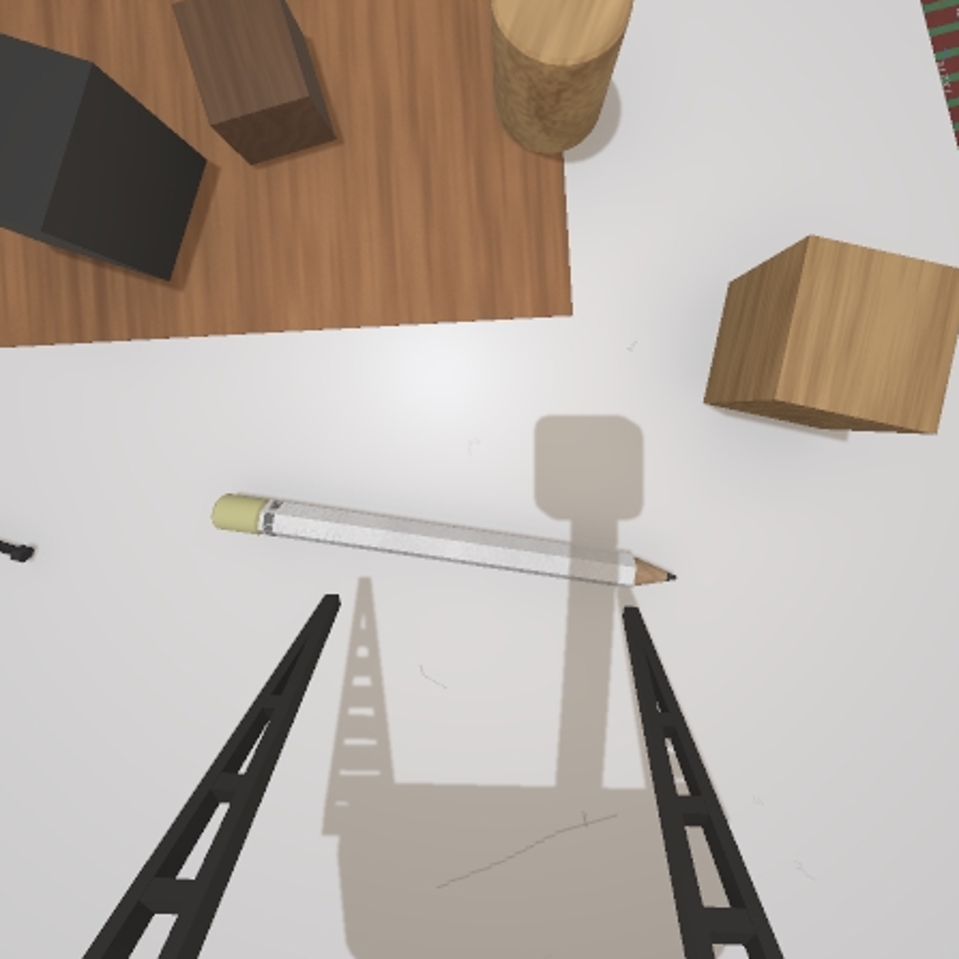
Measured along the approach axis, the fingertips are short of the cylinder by 2 inches.
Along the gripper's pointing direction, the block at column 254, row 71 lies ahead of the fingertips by 3 inches.
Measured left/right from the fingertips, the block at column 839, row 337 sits 3 inches right.
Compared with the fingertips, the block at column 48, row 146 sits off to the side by 4 inches left.
